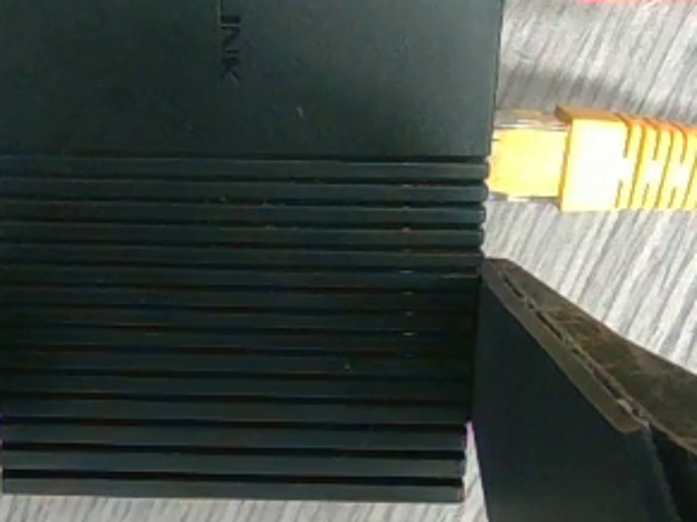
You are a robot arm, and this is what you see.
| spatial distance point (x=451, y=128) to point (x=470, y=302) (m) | 0.024 |
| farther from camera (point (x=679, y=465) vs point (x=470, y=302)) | point (x=470, y=302) |
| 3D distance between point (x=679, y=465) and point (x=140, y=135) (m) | 0.075 |
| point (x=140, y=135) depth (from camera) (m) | 0.127 |
